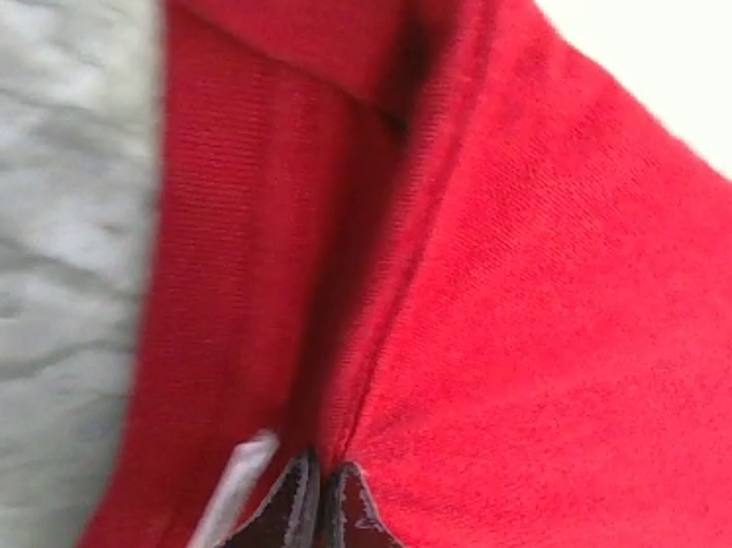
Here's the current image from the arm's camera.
If someone accidentally deleted half the image and the part of the cloth @ <560, 399> vanished, which half went, left or right?
=> right
If you stood in front of the camera, facing it, which way, left or right, would you turn your head to look straight at the cloth @ <560, 399>?
=> left
